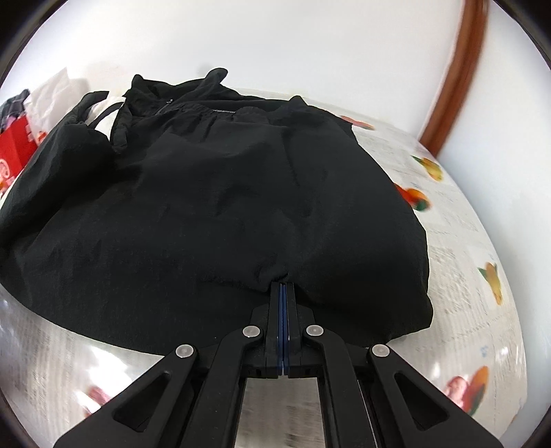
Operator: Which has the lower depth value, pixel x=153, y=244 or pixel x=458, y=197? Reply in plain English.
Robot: Pixel x=153, y=244 is the nearer one.
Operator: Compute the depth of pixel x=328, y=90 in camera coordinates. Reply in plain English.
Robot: Estimated at 42.1 centimetres.
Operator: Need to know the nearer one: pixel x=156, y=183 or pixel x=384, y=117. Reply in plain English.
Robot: The closer one is pixel x=156, y=183.
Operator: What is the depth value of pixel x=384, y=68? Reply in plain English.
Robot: That's 35.4 centimetres.
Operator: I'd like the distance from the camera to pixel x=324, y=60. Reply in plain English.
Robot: Roughly 36.0 centimetres from the viewpoint.
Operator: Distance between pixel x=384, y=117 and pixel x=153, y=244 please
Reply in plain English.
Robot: roughly 59.7 centimetres
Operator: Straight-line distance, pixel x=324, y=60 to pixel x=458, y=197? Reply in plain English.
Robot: Approximately 41.3 centimetres.
